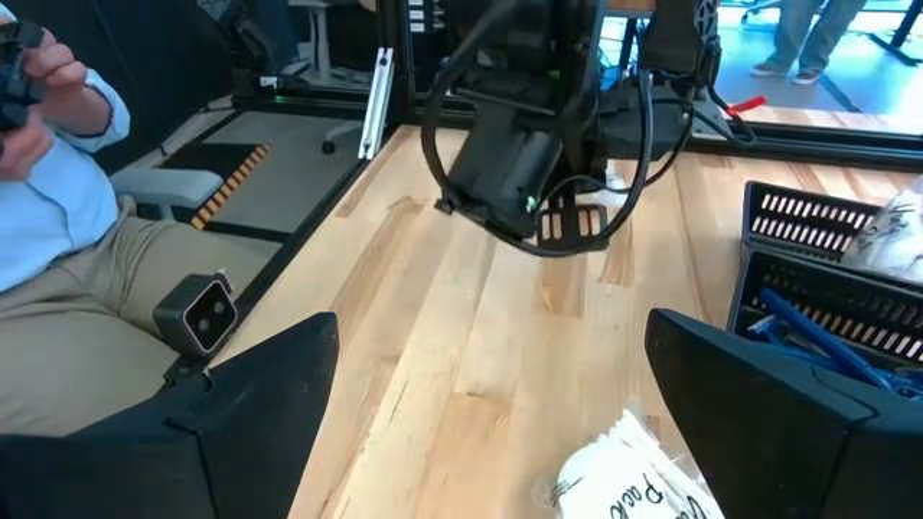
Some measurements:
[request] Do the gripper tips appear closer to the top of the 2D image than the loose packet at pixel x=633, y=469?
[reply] yes
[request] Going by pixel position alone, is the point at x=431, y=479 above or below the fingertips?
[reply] below
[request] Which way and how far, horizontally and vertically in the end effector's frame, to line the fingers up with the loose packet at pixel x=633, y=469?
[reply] 3.5 in right, 6.0 in down
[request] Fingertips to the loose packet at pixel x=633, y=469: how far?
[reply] 8.3 in
